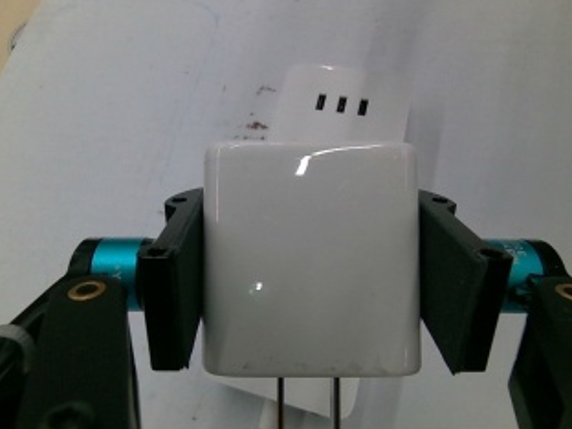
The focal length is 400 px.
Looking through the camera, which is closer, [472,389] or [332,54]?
[472,389]

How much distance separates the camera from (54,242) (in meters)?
0.294

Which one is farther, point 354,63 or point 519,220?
point 354,63

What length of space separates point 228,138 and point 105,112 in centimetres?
11.4

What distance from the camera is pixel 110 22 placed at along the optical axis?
0.362m

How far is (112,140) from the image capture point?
0.317 metres

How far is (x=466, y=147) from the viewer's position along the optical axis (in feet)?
0.900

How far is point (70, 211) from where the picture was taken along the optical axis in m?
0.301

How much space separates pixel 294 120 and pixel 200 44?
0.134 metres

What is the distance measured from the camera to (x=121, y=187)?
0.301 metres

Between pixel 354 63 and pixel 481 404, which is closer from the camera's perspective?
pixel 481 404

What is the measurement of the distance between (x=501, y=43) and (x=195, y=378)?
319 mm

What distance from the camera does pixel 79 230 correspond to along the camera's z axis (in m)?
0.294

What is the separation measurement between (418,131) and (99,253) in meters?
0.249

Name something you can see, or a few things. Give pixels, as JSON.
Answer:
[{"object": "charger", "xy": [308, 270]}]

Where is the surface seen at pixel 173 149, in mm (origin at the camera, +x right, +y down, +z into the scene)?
(-88, -51, 306)

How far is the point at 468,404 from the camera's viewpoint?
22.3 cm

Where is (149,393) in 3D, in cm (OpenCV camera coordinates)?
(-8.7, 11.3, 24.7)
